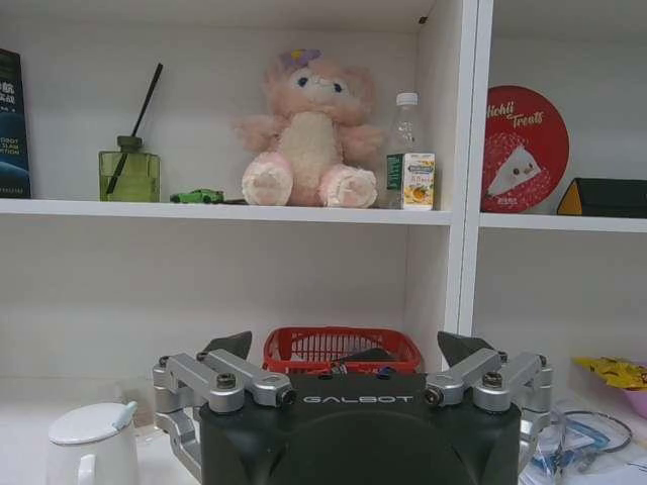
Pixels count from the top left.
the depth at the white cup near (x=92, y=445)?
(A) 1016 millimetres
(B) 1585 millimetres
(C) 652 millimetres
(D) 418 millimetres
D
Report the depth value at the red basket near (x=339, y=349).
(A) 764 millimetres
(B) 394 millimetres
A
Tell me the distance between the red basket near (x=339, y=349) and the white cup near (x=92, y=445).
(A) 442 millimetres
(B) 257 millimetres
(C) 760 millimetres
A
Range to the point at (x=597, y=319)?
(A) 403 millimetres
(B) 786 millimetres
(C) 1535 millimetres
B
I'd like the distance from the camera to the point at (x=155, y=138).
(A) 1539 millimetres
(B) 733 millimetres
B
